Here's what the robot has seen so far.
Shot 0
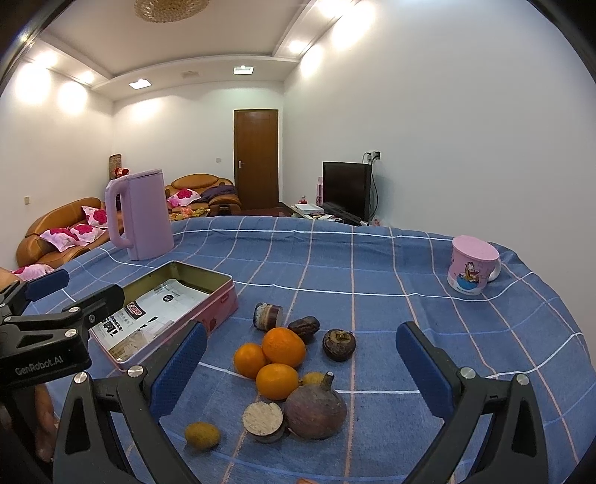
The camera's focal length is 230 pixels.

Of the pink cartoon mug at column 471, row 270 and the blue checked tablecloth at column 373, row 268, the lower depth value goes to the pink cartoon mug.
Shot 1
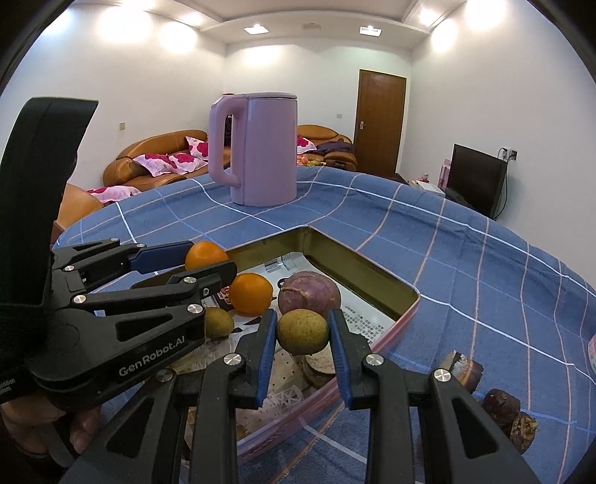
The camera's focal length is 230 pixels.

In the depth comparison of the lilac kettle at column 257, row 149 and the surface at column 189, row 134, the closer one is the lilac kettle at column 257, row 149.
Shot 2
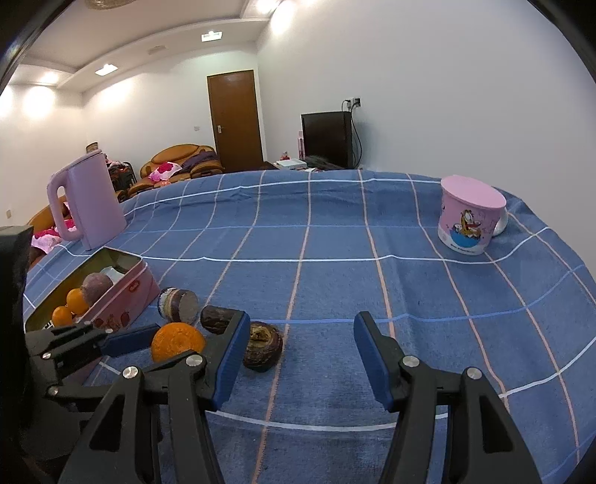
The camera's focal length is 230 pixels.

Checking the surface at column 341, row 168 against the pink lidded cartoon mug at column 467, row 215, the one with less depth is the pink lidded cartoon mug at column 467, row 215.
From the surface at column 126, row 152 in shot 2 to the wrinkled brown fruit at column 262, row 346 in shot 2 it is 4640 mm.
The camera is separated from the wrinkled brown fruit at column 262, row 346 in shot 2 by 154 mm.
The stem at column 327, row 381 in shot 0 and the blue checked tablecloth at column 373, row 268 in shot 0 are 316 mm apart.
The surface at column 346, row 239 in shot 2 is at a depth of 301 mm.
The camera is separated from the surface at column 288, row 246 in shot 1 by 254 mm.
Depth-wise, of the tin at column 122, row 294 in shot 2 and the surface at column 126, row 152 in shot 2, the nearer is the tin at column 122, row 294 in shot 2.
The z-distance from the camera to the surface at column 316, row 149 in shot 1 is 3189 mm.
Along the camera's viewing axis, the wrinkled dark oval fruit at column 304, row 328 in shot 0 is 247 mm out.
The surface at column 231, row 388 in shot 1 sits 64 mm from the camera.
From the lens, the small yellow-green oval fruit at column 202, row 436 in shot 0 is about 128 mm away.
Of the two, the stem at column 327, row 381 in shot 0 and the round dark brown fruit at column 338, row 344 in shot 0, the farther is the round dark brown fruit.
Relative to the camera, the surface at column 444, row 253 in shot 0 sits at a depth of 424 mm.
